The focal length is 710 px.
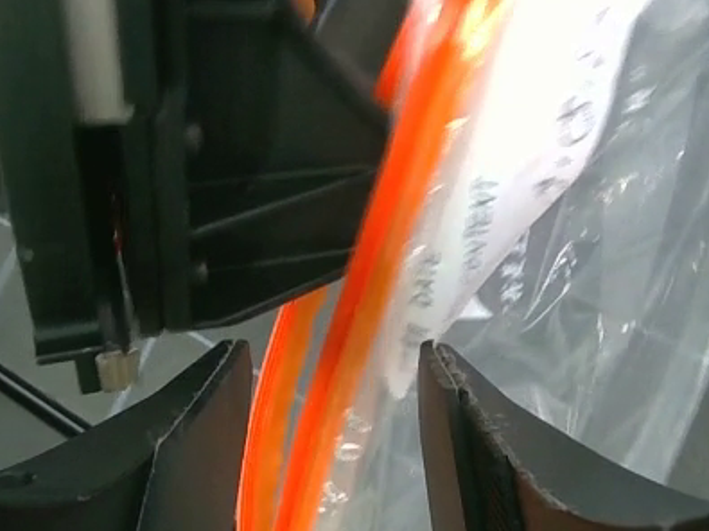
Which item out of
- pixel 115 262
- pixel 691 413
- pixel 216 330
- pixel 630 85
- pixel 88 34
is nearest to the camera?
pixel 88 34

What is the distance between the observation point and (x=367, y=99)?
5.50 inches

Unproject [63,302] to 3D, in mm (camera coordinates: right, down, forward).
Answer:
(-47, 6, 112)

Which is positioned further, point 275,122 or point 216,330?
point 216,330

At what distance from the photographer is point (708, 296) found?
32.1 cm

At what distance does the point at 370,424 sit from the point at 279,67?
0.266 feet

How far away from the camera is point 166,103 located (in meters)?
0.11

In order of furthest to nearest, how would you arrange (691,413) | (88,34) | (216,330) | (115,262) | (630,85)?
(216,330) > (630,85) > (691,413) > (115,262) > (88,34)

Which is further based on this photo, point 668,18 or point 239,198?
point 668,18

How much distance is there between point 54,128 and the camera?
0.312 ft

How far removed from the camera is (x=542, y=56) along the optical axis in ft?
0.48

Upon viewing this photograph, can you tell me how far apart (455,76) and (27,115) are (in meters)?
0.07

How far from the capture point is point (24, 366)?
39.7 centimetres

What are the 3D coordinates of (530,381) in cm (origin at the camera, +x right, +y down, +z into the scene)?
(8.3, 5.5, 33.2)

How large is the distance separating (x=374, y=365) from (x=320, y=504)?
0.04 metres

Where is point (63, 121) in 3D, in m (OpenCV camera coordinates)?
(-0.040, -0.020, 0.095)

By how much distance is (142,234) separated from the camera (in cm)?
12.2

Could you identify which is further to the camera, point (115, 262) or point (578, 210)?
point (578, 210)

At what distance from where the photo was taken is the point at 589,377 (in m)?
0.33

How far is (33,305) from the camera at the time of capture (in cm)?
11.0

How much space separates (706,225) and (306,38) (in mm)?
266

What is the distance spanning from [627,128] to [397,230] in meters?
0.24

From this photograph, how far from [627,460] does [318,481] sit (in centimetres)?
21.2
